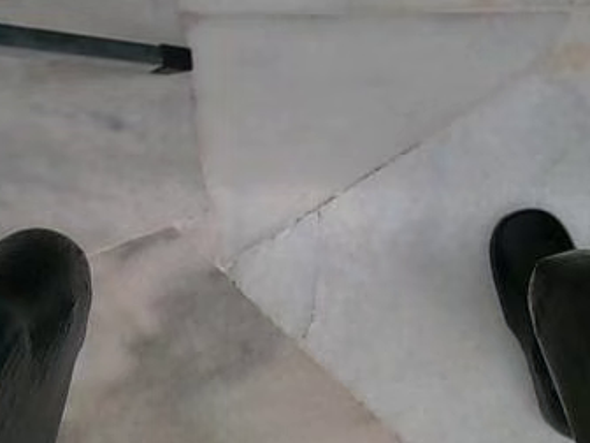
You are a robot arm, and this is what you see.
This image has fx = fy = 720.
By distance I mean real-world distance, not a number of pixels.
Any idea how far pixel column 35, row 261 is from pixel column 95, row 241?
616 millimeters
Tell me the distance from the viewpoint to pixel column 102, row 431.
676 millimeters
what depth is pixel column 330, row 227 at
643 millimeters
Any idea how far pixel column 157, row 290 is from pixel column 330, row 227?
176 millimeters
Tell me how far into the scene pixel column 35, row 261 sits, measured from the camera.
86 millimeters
